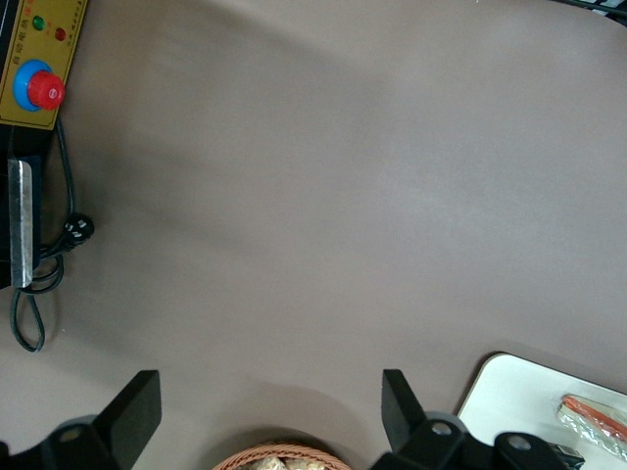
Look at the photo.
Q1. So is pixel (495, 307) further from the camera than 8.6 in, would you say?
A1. yes

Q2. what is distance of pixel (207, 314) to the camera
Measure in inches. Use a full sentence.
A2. In camera coordinates, pixel (207, 314) has a depth of 21.4 in.

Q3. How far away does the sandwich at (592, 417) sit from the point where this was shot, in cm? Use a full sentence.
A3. The distance from the camera to the sandwich at (592, 417) is 51.6 cm.

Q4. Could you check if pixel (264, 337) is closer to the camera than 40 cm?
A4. no

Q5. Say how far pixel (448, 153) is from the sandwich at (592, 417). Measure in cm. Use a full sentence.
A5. The Euclidean distance from pixel (448, 153) to the sandwich at (592, 417) measures 41.0 cm.

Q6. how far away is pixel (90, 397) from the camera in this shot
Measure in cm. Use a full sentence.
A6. Along the camera's viewing axis, pixel (90, 397) is 58.0 cm out.

